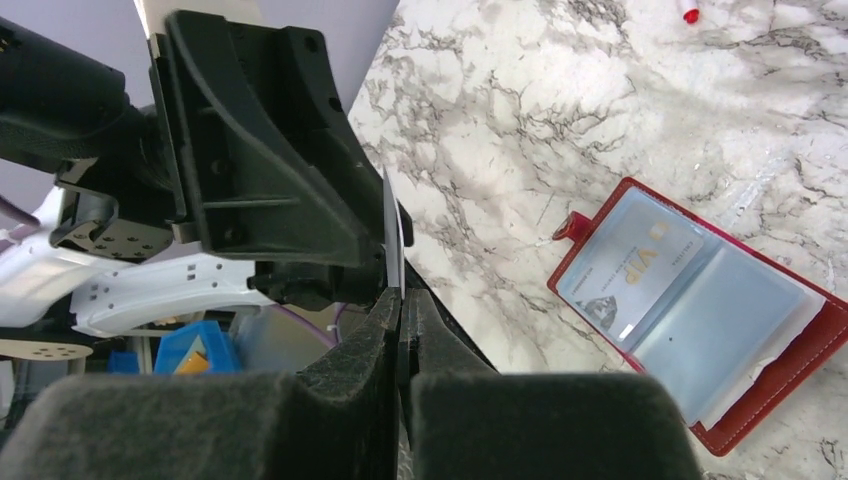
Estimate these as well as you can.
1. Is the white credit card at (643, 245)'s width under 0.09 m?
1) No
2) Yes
2
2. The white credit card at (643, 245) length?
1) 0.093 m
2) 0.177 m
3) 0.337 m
1
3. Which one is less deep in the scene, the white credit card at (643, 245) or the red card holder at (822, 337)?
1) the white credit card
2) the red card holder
2
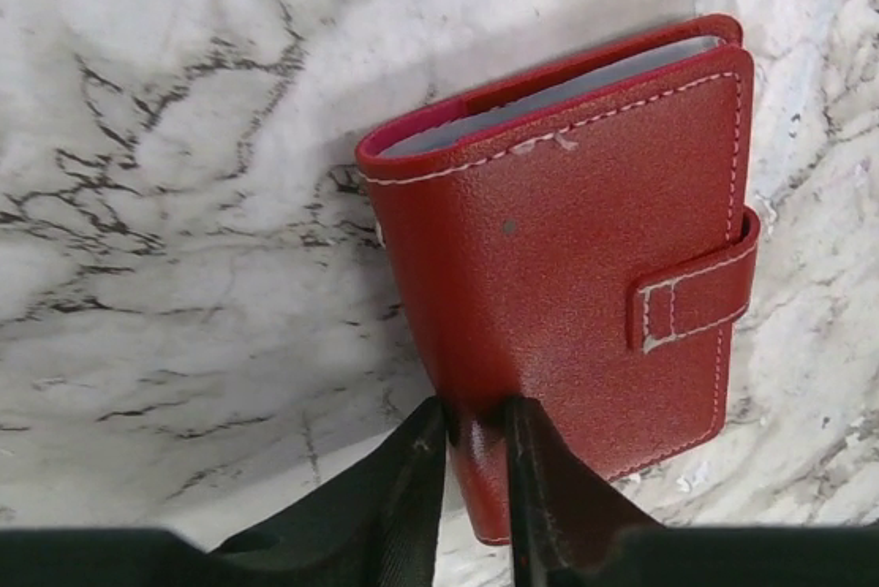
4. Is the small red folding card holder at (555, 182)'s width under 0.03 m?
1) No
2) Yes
1
